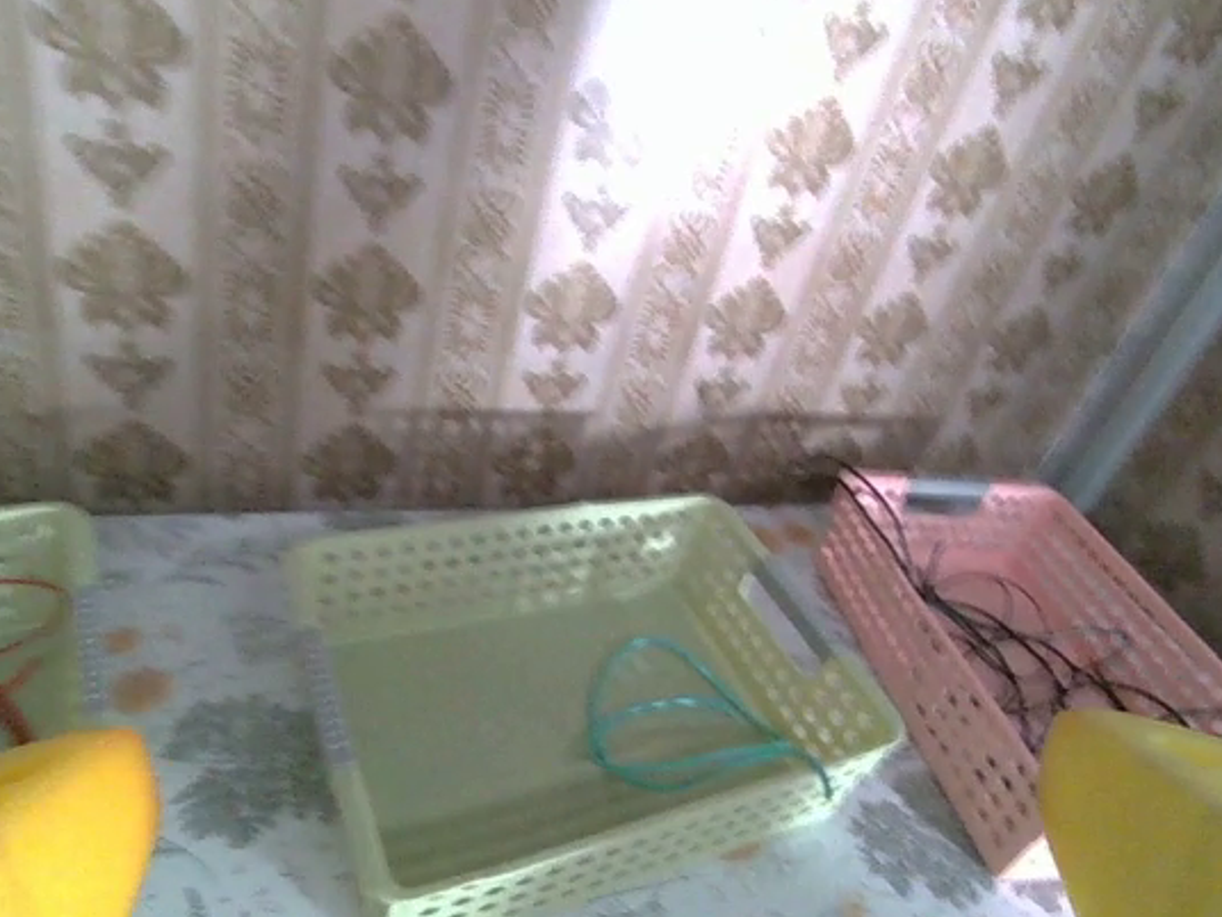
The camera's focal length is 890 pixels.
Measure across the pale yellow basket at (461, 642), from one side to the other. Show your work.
Physical span: about 21.6 cm
Edges: (529, 511), (652, 879)
Apparent span = sqrt((652 - 529)^2 + (879 - 511)^2) = 388 px
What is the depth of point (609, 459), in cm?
71.7
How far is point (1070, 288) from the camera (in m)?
0.758
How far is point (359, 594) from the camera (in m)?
0.519
